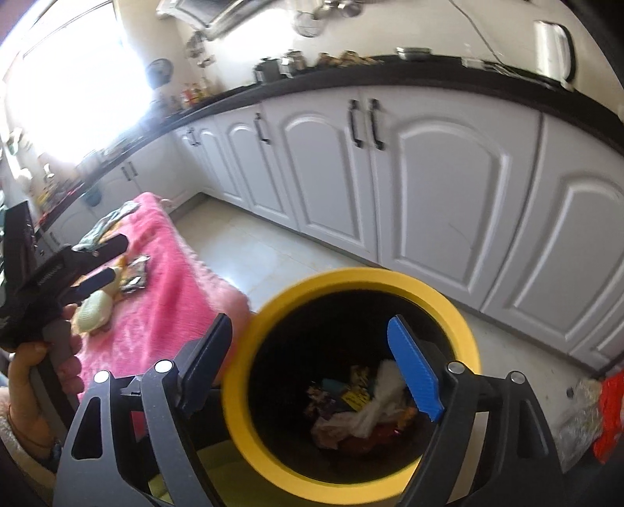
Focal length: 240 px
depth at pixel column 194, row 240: 144.9 centimeters
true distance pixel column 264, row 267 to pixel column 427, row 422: 97.5 centimeters
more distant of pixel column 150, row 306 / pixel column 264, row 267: Pixel column 264, row 267
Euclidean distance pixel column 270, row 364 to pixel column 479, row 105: 54.9 centimeters
